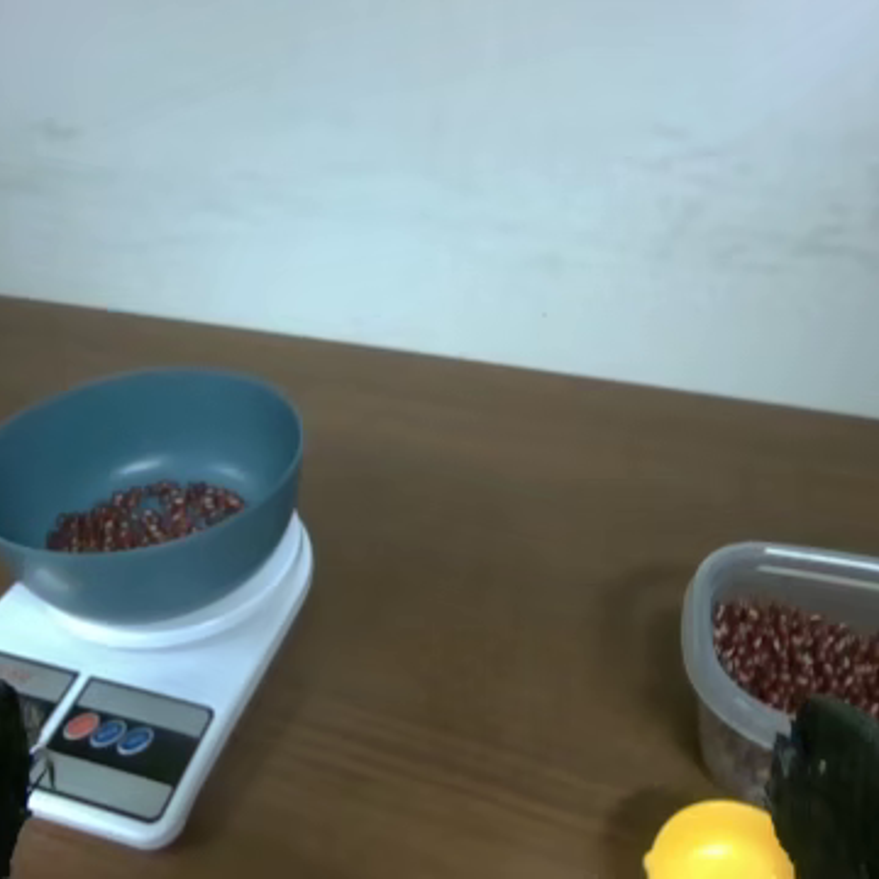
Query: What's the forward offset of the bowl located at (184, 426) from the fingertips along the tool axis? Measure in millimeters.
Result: 365 millimeters.
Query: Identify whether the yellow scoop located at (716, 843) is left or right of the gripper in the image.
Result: Right.
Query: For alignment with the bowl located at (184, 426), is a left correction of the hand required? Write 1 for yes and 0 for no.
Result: 1
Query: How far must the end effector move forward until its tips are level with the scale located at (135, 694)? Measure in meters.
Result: 0.22 meters.
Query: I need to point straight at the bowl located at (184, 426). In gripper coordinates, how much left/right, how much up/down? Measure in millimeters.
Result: Left by 140 millimeters, then down by 120 millimeters.
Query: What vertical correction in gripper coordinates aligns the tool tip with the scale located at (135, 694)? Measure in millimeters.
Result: Down by 194 millimeters.
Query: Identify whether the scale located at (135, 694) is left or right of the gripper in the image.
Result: Left.
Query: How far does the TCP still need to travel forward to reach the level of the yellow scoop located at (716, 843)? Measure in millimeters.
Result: 133 millimeters.
